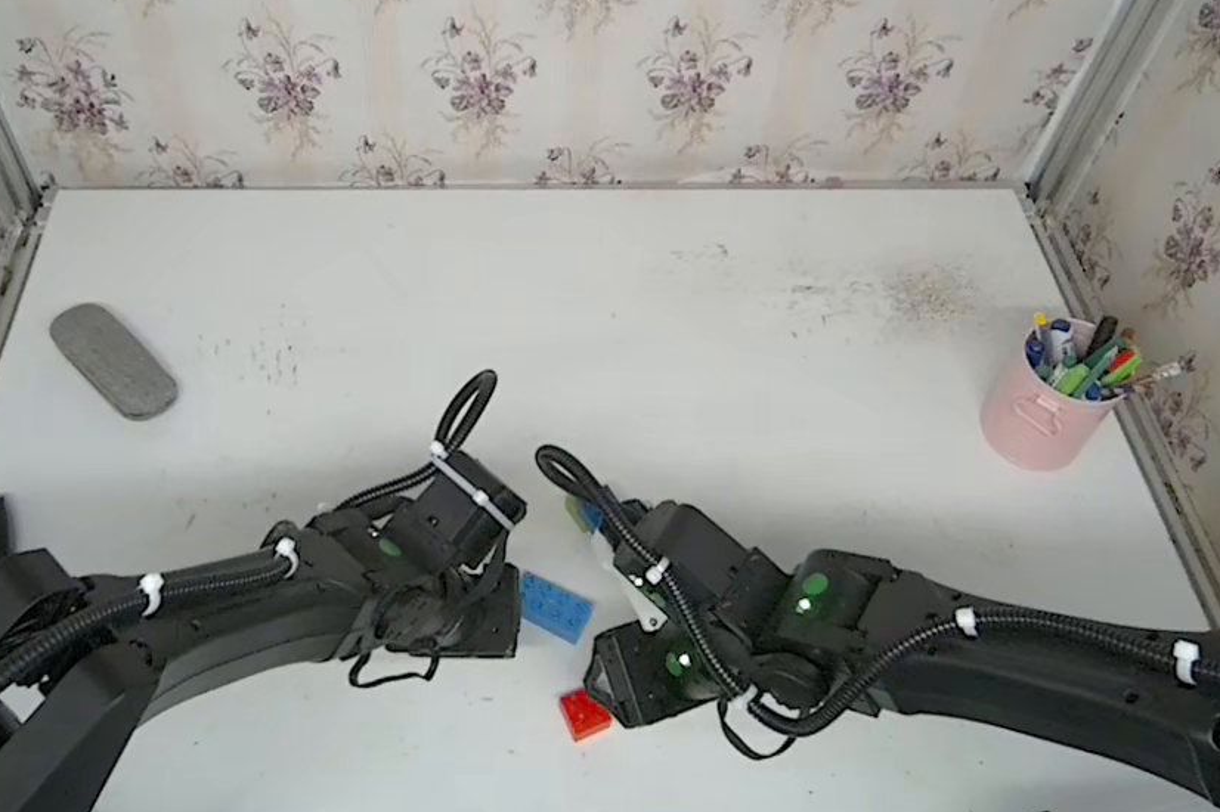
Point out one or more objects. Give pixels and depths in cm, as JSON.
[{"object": "pink pen cup", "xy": [1030, 421], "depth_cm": 94.5}, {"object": "pens in cup", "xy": [1065, 355], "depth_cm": 96.3}]
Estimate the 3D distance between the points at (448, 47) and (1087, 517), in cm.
76.1
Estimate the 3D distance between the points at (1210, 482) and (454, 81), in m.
0.84
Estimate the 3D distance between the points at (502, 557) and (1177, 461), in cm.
73.8
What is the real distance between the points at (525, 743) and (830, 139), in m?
0.74
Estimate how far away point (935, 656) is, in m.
0.54
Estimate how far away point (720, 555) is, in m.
0.65
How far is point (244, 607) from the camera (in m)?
0.54
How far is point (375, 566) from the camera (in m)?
0.64
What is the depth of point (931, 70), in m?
1.16
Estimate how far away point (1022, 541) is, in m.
0.96
